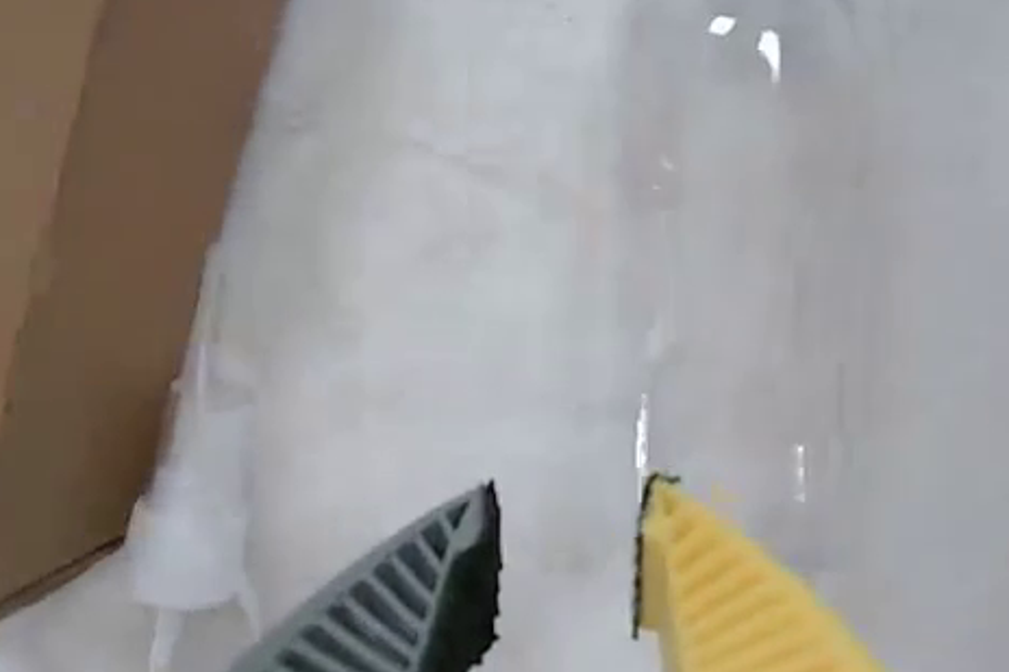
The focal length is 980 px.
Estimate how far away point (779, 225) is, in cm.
18.5
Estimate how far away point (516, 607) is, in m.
0.20
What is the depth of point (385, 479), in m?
0.20
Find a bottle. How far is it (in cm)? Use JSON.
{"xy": [742, 70], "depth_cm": 18.3}
